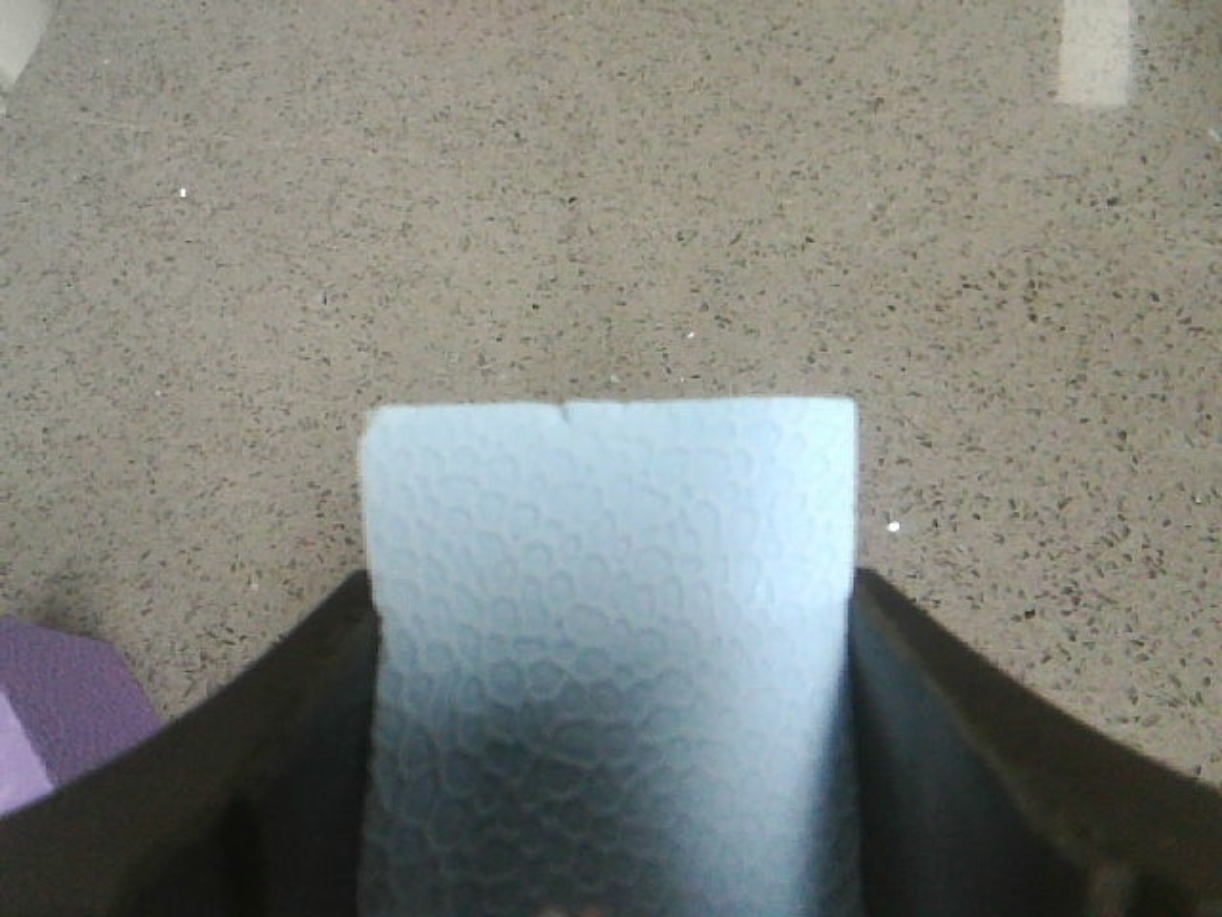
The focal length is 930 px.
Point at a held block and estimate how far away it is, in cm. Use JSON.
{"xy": [606, 631], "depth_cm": 9.9}
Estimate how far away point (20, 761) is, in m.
0.203
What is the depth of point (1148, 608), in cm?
24.1
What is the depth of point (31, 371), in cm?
31.7
